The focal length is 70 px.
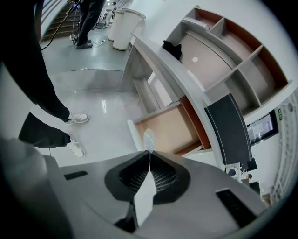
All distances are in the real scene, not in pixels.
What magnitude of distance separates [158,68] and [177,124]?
256mm

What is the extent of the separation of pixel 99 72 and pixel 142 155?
0.902 meters

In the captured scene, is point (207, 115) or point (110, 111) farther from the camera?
point (110, 111)

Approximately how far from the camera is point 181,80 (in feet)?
0.678

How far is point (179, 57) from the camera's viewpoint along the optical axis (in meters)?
0.523

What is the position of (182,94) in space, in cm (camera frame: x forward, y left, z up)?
(23.2, -11.4, 8.2)

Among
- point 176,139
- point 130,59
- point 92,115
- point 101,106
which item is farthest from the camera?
point 101,106

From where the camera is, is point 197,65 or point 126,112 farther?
point 126,112

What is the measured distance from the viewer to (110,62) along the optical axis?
66.2 centimetres

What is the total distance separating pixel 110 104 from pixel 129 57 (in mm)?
544

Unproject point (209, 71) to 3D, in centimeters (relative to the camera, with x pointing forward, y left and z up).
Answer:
(38.8, -46.1, 35.7)

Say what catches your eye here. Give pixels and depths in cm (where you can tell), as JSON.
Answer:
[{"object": "open desk drawer", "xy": [169, 130], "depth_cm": 28.5}, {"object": "black tissue box", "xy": [230, 126]}]

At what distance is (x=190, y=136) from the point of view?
0.266 m

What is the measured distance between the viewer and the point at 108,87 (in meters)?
0.829

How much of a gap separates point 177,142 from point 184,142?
1.02 inches

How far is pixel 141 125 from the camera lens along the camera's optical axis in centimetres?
29.8

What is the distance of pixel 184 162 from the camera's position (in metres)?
0.066

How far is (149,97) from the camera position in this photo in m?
0.737
